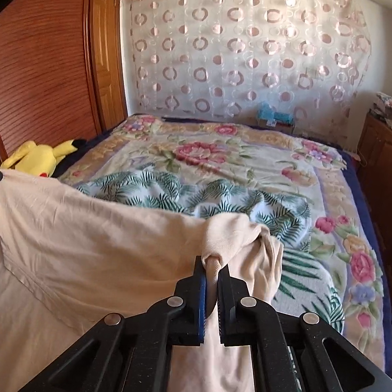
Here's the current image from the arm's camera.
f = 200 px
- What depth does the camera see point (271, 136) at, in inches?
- 46.5 inches
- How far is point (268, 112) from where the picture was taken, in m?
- 1.575 metres
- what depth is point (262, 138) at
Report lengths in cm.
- 115.7 centimetres
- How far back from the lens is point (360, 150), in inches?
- 54.1 inches
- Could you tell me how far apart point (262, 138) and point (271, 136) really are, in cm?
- 8.0 centimetres
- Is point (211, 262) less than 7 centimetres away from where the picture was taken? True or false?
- false
